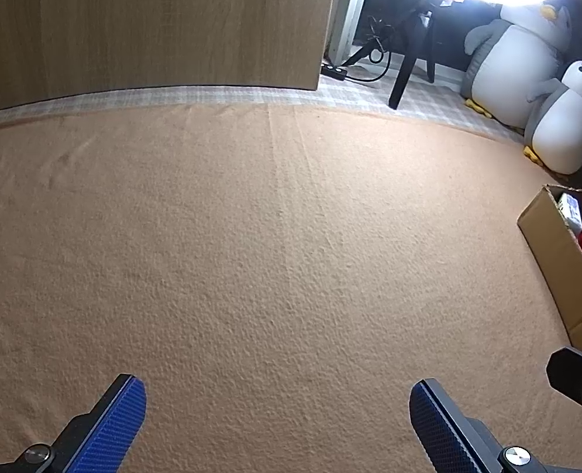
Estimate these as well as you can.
camera depth of the spot at (x=334, y=93): 0.482 m
farther one between the spot at (x=429, y=280) and the spot at (x=233, y=363): the spot at (x=429, y=280)
distance from camera to the spot at (x=397, y=39): 0.477 m
